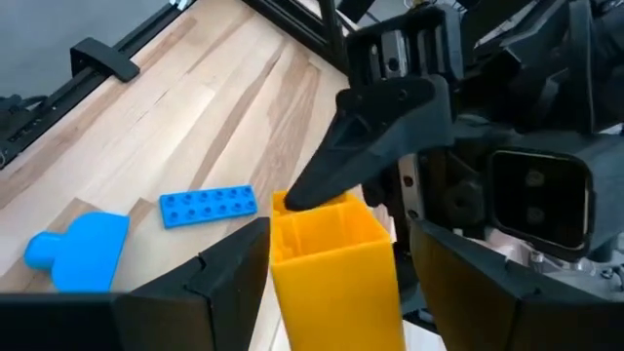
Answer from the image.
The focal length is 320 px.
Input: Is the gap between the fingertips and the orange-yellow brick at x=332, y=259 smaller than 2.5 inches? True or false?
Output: true
